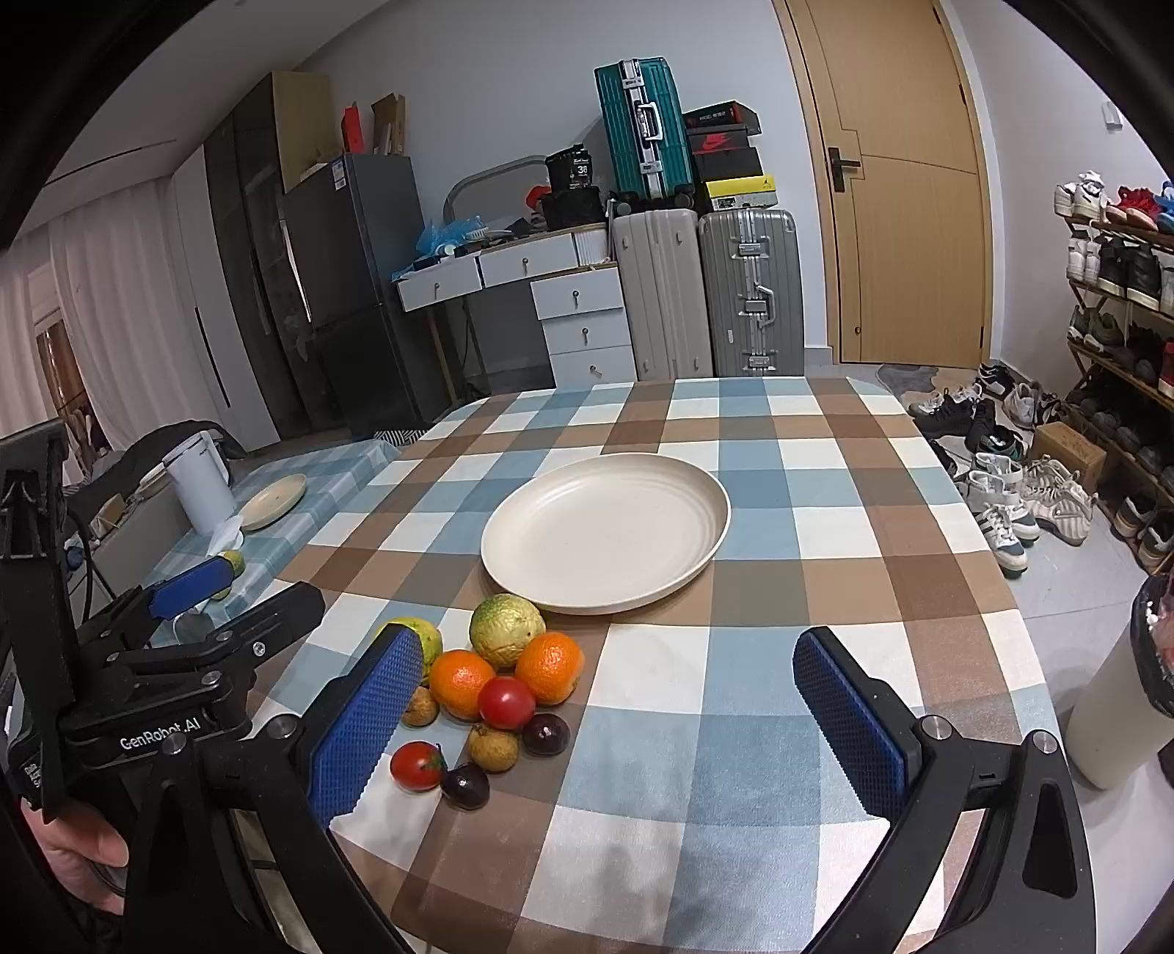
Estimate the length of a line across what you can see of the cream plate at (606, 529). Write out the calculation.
Real span ≈ 20.7 cm
Edge pixels: (485, 569), (729, 500)
Apparent span = √((729 − 485)² + (569 − 500)²) = 254 px
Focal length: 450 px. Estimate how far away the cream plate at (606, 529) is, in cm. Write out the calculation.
Distance from the camera = focal length × real span ÷ apparent span = 450 × 20.7 ÷ 254 = 36.7 cm
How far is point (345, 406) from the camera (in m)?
2.254
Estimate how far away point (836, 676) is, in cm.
8.3
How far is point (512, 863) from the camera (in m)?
0.175
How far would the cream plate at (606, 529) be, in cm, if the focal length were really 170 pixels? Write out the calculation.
Distance from the camera = focal length × real span ÷ apparent span = 170 × 20.7 ÷ 254 = 13.9 cm
